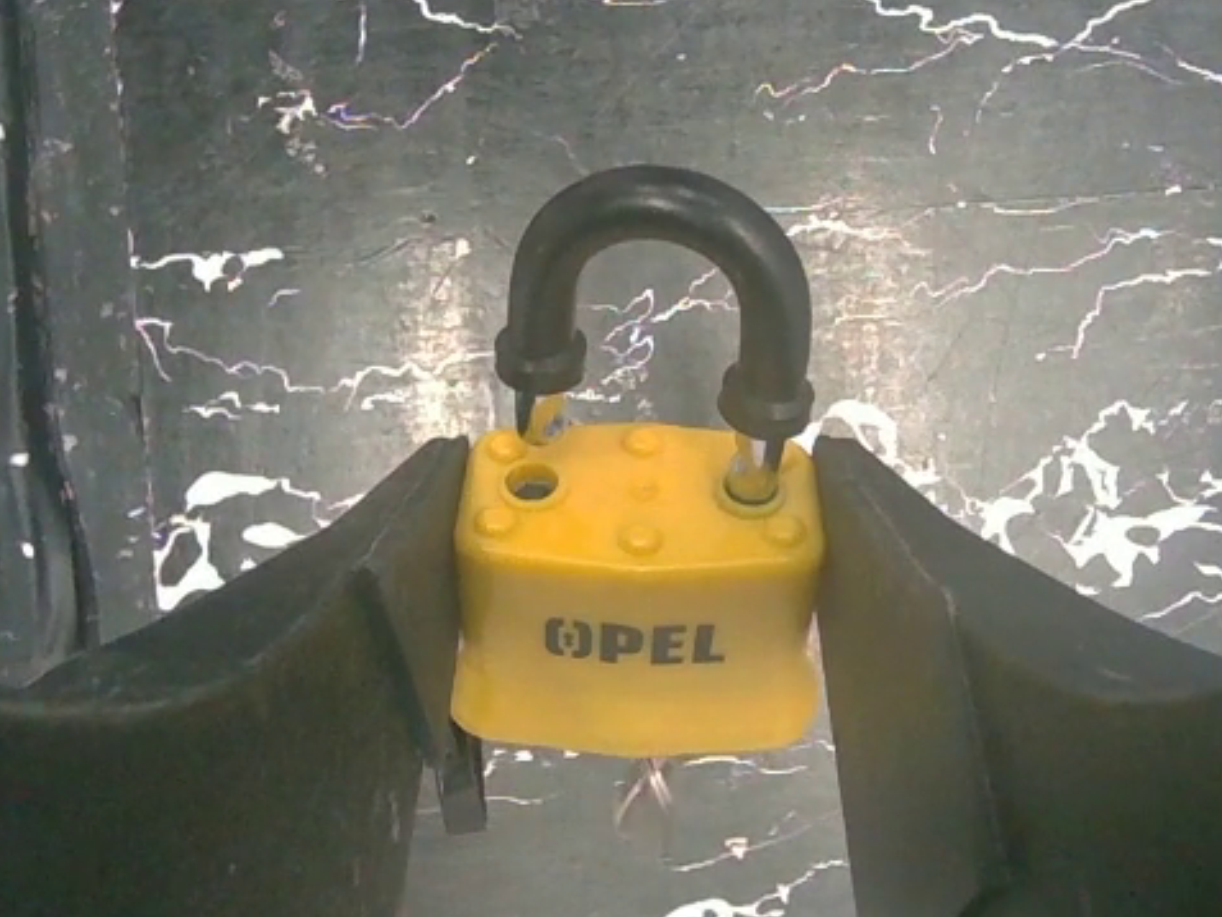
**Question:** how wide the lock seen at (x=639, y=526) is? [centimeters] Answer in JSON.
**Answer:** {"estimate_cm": 4.1}

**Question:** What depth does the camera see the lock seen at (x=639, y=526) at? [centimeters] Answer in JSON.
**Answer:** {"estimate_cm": 12.9}

